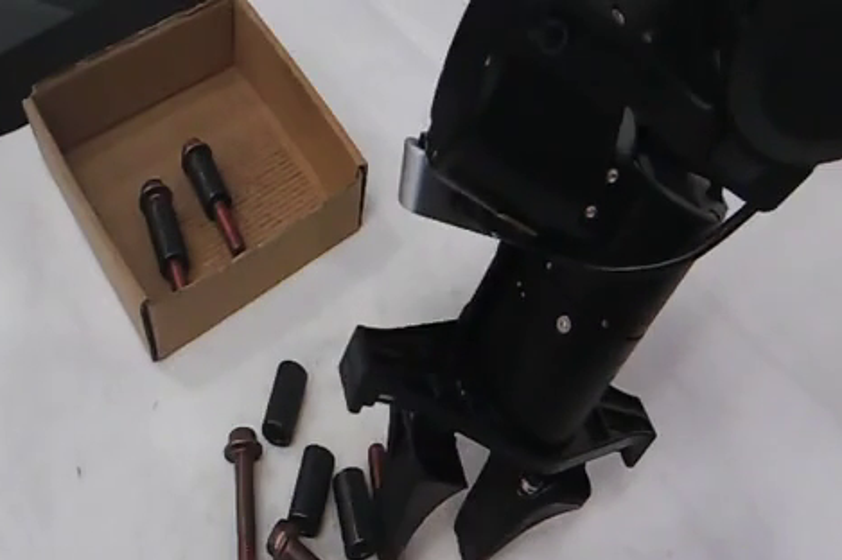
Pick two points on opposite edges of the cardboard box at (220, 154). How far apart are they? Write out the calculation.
True size ≈ 14.4 cm
Opposite edges: (83, 231), (322, 98)
Size in the image = sqrt((322 - 83)^2 + (231 - 98)^2) = 274 px
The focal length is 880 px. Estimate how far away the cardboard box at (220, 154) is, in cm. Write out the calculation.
Distance = focal length * true size / size in the image = 880 * 14.4 / 274 = 46.2 cm
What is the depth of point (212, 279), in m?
0.418
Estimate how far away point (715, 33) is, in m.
0.201
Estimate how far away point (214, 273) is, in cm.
41.7
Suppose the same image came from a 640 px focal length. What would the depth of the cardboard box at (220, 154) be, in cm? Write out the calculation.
Distance = focal length * true size / size in the image = 640 * 14.4 / 274 = 33.6 cm
